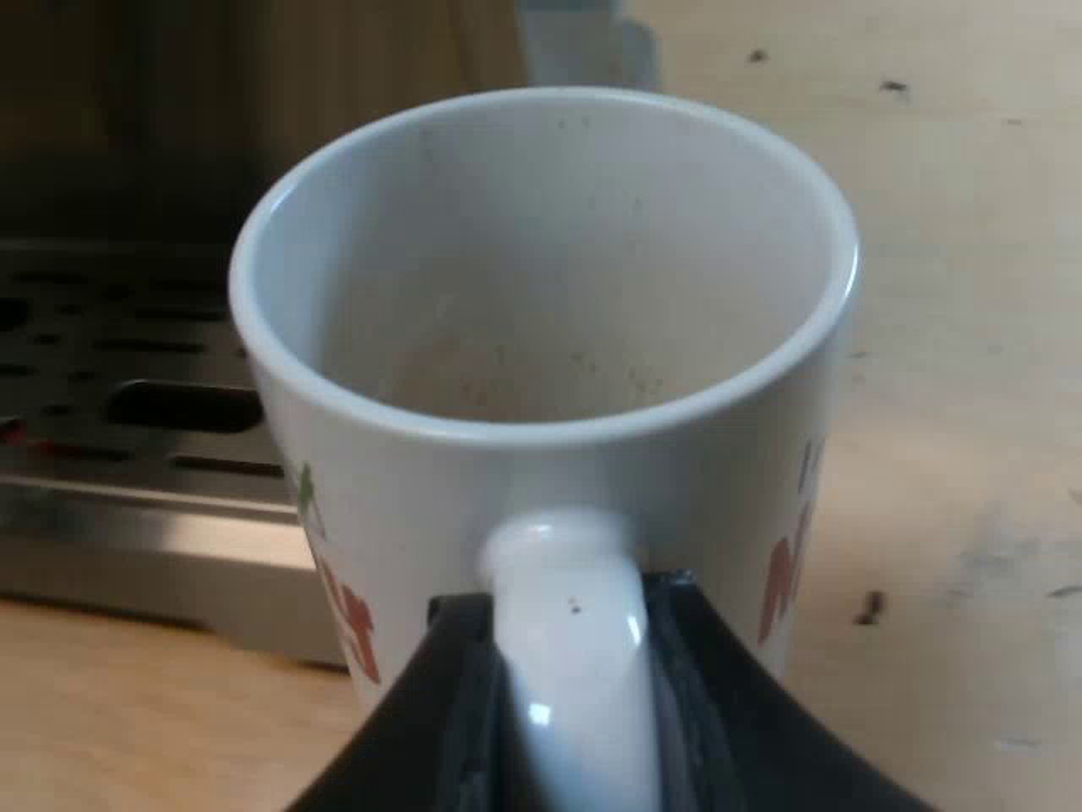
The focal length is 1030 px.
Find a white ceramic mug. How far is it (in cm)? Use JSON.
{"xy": [509, 491], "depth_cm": 11.8}
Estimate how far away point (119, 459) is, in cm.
31.5
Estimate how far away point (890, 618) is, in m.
0.305
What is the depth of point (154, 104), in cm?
33.2
